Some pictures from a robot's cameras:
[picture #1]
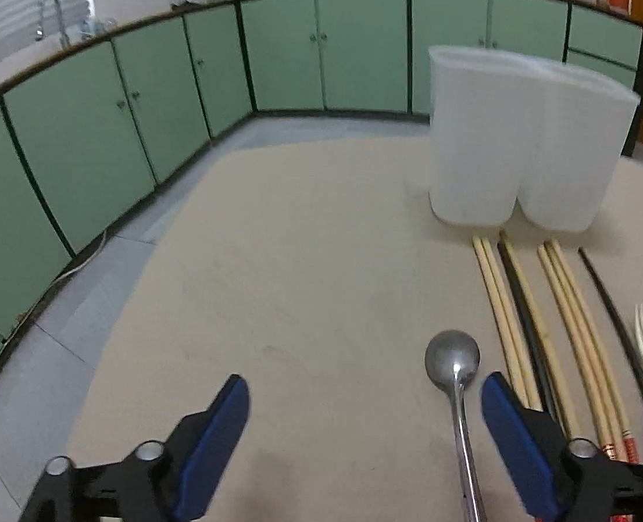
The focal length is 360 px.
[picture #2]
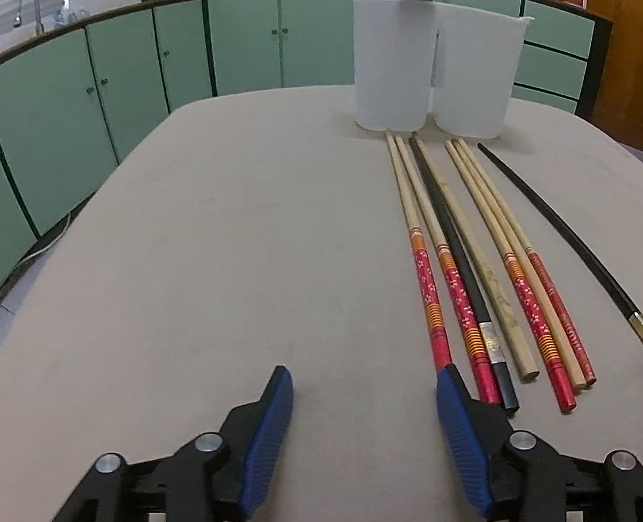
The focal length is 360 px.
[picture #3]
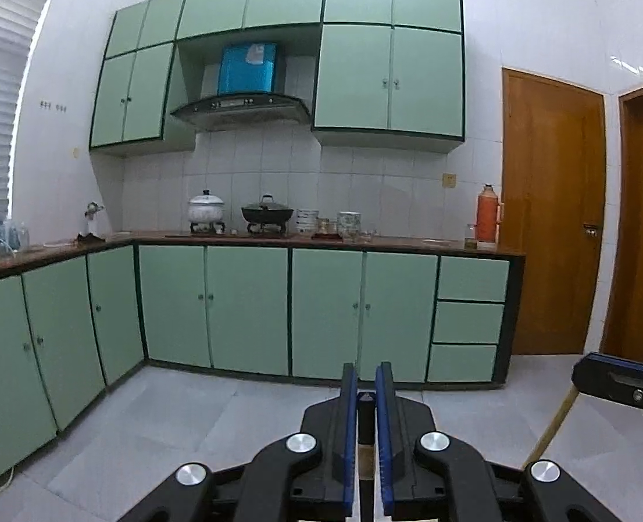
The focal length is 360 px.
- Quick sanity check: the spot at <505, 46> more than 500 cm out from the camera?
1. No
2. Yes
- 1
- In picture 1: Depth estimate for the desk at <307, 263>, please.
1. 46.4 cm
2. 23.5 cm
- 2
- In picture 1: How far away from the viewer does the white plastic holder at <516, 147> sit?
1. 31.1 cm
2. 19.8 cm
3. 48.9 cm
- 2
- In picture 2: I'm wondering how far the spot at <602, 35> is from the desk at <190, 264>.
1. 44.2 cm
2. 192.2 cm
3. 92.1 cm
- 2
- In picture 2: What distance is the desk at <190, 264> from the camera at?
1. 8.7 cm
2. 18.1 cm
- 2
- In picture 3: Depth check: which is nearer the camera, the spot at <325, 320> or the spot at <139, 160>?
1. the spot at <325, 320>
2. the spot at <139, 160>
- 1
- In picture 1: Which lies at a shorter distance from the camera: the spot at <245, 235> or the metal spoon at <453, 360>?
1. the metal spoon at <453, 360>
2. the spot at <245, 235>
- 1
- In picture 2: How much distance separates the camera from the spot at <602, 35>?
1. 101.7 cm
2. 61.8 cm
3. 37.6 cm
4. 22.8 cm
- 1
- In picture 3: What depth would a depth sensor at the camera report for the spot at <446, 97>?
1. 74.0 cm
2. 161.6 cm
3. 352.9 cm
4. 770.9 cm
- 2
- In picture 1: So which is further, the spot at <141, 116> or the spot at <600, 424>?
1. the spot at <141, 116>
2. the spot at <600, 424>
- 1
